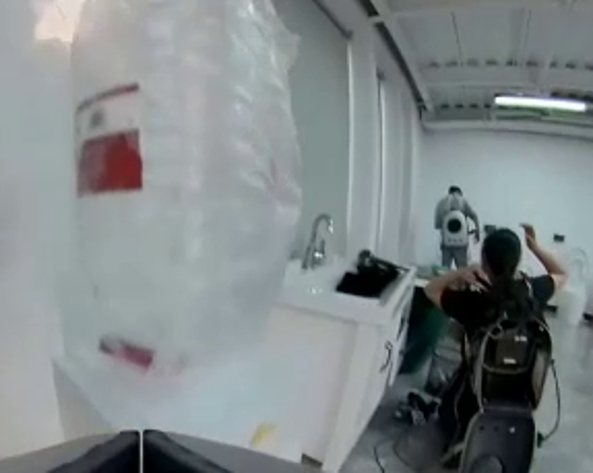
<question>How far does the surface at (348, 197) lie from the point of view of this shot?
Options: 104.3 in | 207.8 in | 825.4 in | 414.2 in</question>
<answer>104.3 in</answer>
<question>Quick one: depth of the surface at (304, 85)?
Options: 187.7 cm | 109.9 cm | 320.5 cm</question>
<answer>187.7 cm</answer>
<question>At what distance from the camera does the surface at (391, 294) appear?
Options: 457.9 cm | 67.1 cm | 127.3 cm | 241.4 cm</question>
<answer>127.3 cm</answer>
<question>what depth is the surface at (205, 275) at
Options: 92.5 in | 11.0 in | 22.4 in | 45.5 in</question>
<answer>11.0 in</answer>
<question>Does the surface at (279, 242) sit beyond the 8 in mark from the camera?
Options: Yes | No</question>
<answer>Yes</answer>
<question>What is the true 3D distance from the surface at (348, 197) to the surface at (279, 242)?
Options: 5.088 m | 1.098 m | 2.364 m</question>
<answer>2.364 m</answer>
